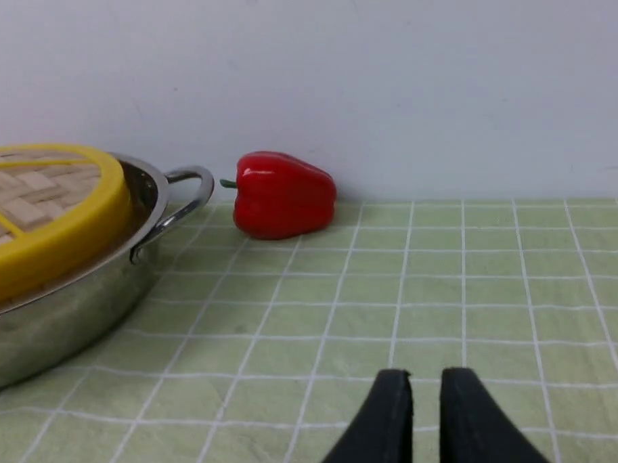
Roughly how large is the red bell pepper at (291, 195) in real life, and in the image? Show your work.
Real size ~ 8.5 cm
Edge pixels: (237, 195), (336, 195)
Apparent size = 336 - 237 = 99 px
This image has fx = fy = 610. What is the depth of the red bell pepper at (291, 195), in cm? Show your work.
Depth = focal length * real size / apparent size = 610 * 8.5 / 99 = 52.4 cm
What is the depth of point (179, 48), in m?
0.514
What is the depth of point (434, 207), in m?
0.543
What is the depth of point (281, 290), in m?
0.433
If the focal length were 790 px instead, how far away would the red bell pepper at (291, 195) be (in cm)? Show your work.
Depth = focal length * real size / apparent size = 790 * 8.5 / 99 = 67.8 cm
